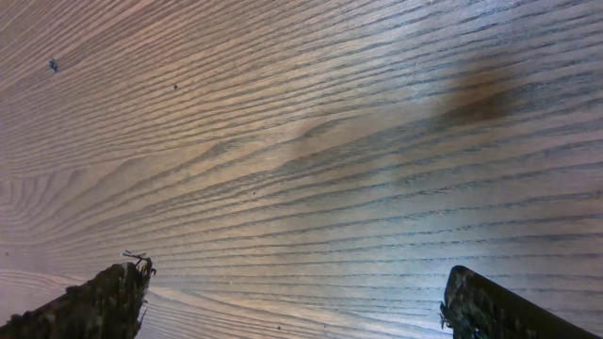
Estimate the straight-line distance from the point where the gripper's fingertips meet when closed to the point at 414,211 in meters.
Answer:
0.09

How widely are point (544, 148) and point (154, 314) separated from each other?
33.6 centimetres

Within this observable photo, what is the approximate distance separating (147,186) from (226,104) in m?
0.11

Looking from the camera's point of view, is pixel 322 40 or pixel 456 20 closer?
pixel 456 20

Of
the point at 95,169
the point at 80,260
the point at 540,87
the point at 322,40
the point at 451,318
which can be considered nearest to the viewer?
the point at 451,318

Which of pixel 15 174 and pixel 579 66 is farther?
pixel 15 174

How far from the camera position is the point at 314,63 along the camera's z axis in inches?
6.14

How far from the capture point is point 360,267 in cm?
18.0

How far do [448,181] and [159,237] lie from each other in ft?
0.74

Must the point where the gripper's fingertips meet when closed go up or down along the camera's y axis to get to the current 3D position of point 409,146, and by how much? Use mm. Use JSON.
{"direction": "up", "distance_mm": 45}

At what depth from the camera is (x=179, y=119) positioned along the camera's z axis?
0.21 m

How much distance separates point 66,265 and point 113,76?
257 millimetres

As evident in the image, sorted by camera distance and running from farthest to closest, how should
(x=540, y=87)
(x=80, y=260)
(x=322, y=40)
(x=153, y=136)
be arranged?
(x=80, y=260) > (x=153, y=136) > (x=322, y=40) > (x=540, y=87)

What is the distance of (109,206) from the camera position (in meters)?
0.28

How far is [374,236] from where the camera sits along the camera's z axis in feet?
0.56

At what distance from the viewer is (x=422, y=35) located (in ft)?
0.43

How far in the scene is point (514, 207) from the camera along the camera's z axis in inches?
5.33

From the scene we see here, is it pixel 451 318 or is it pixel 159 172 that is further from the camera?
pixel 159 172

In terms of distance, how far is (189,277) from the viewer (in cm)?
25.5

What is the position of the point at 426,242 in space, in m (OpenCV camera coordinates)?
(0.066, 0.039, 0.158)

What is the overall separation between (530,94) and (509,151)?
24 millimetres

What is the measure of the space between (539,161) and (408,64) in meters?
0.07

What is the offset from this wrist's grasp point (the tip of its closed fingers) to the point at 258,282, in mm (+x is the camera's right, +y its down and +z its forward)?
(-29, 49, 126)

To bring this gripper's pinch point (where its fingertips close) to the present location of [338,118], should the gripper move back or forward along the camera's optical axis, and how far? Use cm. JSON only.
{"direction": "forward", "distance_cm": 6.4}

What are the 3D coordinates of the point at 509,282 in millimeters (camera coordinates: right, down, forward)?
(101, 55, 146)

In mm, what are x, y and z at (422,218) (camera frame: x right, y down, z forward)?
(63, 26, 155)

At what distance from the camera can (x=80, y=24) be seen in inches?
8.77
